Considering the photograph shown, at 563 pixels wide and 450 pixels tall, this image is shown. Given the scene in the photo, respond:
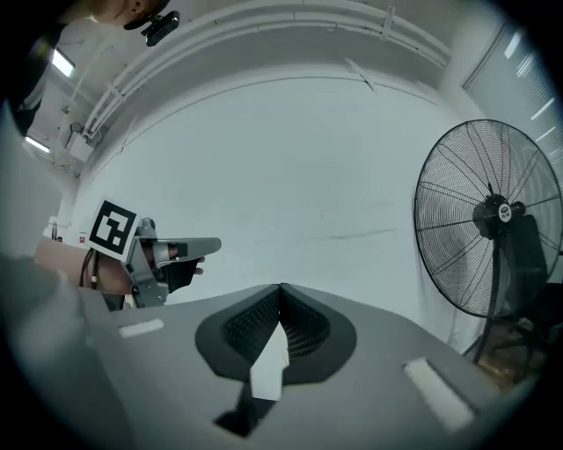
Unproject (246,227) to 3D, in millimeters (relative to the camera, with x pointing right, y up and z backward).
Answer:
(-133, -21, -494)

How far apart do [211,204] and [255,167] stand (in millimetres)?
246

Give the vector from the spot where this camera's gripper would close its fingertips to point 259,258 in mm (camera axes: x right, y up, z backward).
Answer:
(-72, -82, -360)

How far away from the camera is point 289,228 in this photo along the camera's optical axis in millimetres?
476

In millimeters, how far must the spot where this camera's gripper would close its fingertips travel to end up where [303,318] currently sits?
39

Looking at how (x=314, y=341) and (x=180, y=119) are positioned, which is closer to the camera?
(x=314, y=341)

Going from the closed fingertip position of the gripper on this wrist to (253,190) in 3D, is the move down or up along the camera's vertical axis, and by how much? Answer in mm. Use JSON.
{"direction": "up", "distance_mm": 179}

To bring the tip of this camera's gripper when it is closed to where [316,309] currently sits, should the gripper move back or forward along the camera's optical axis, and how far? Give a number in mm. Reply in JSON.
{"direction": "back", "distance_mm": 40}

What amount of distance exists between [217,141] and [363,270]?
88.2 centimetres

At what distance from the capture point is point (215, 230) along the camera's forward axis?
505 millimetres

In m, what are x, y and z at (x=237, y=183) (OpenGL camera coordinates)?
(-0.185, 0.162, -0.534)

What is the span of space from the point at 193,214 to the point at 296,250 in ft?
1.542

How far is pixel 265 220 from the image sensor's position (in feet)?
1.614

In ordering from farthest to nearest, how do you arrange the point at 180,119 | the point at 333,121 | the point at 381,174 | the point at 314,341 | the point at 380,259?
the point at 180,119
the point at 333,121
the point at 381,174
the point at 380,259
the point at 314,341

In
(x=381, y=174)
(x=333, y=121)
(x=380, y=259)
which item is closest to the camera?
(x=380, y=259)

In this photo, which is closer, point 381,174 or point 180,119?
point 381,174

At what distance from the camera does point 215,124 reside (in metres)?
0.630

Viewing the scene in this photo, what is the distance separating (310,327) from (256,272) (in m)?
0.423

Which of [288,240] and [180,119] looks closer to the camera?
[288,240]

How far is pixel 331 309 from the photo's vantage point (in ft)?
0.216

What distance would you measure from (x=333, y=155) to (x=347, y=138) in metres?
0.134

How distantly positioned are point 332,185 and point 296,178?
0.140 m

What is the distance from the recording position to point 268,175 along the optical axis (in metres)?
0.526

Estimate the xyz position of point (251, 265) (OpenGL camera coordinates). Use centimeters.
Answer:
(-11.2, -16.2, -46.5)

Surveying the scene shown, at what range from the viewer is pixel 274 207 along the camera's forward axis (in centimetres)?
49.7

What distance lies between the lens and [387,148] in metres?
0.497

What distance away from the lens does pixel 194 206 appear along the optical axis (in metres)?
0.537
